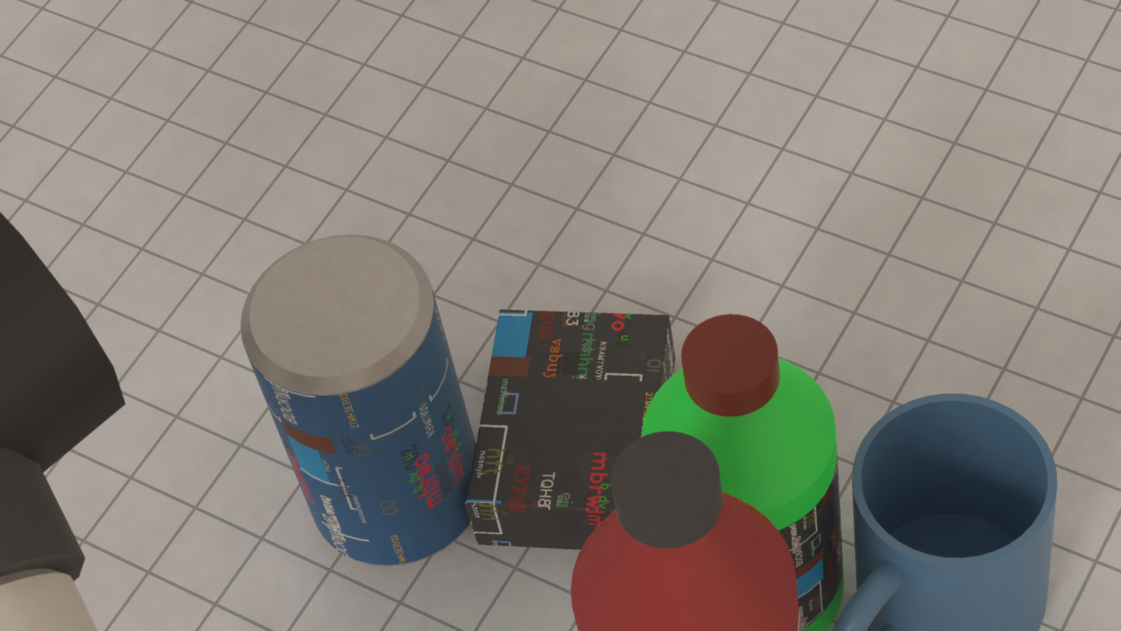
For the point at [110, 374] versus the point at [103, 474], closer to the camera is the point at [110, 374].
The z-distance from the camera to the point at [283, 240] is 38.0 in.
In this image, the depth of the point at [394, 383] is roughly 30.7 in.
